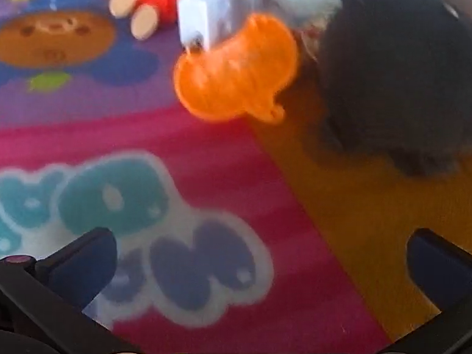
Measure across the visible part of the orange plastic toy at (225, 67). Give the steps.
Real size ≈ 5.8 cm
Endpoints: (176, 65), (298, 70)
Size in pixels = √((298 − 176)² + (70 − 65)²) = 122 px
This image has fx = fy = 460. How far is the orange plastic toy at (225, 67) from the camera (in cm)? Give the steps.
Depth = focal length × real size ÷ size in pixels = 460 × 5.8 ÷ 122 = 21.9 cm
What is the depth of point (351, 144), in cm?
20.3
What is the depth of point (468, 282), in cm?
9.7
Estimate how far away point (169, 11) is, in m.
0.28
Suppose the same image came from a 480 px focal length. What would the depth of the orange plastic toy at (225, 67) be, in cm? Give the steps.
Depth = focal length × real size ÷ size in pixels = 480 × 5.8 ÷ 122 = 22.8 cm
